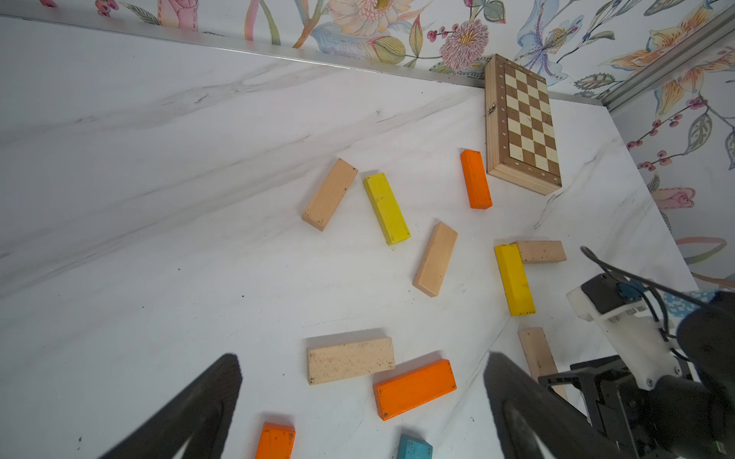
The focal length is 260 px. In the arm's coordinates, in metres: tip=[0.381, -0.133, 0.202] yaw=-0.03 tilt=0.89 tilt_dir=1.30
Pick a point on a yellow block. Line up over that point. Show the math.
Yellow block: pixel (379, 190)
Going straight down, the gripper lands at: (313, 349)
Gap right in the picture ≈ 0.071 m
Gap up in the picture ≈ 0.173 m
Picture right, in the arm's axes = (cos(yaw), sin(yaw)) = (cos(-0.03), sin(-0.03)) = (1.000, -0.030)
Picture up, in the arm's axes = (-sin(yaw), cos(yaw)) = (0.030, 1.000)
Move = gap right * picture right + gap up * picture up = 0.071 * (1.000, -0.030) + 0.173 * (0.030, 1.000) = (0.076, 0.171) m
Target = tip + move = (0.381, -0.133) + (0.076, 0.171) = (0.457, 0.038) m
Length of the move = sqrt(0.076^2 + 0.171^2) = 0.187 m
Lined up already (within 0.02 m)? 0.187 >= 0.02, so no
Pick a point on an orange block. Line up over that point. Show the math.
Orange block: pixel (414, 388)
Going straight down, the gripper lands at: (313, 349)
Gap right in the picture ≈ 0.106 m
Gap up in the picture ≈ -0.036 m
Picture right, in the arm's axes = (cos(yaw), sin(yaw)) = (cos(-0.03), sin(-0.03)) = (1.000, -0.030)
Picture up, in the arm's axes = (-sin(yaw), cos(yaw)) = (0.030, 1.000)
Move = gap right * picture right + gap up * picture up = 0.106 * (1.000, -0.030) + (-0.036) * (0.030, 1.000) = (0.105, -0.039) m
Target = tip + move = (0.381, -0.133) + (0.105, -0.039) = (0.486, -0.172) m
Length of the move = sqrt(0.105^2 + (-0.039)^2) = 0.112 m
Lined up already (within 0.02 m)? 0.112 >= 0.02, so no
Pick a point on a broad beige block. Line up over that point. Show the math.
Broad beige block: pixel (338, 362)
Going straight down, the gripper lands at: (313, 349)
Gap right in the picture ≈ 0.024 m
Gap up in the picture ≈ -0.011 m
Picture right, in the arm's axes = (cos(yaw), sin(yaw)) = (cos(-0.03), sin(-0.03)) = (1.000, -0.030)
Picture up, in the arm's axes = (-sin(yaw), cos(yaw)) = (0.030, 1.000)
Move = gap right * picture right + gap up * picture up = 0.024 * (1.000, -0.030) + (-0.011) * (0.030, 1.000) = (0.024, -0.012) m
Target = tip + move = (0.381, -0.133) + (0.024, -0.012) = (0.405, -0.145) m
Length of the move = sqrt(0.024^2 + (-0.012)^2) = 0.027 m
Lined up already (within 0.02 m)? 0.027 >= 0.02, so no
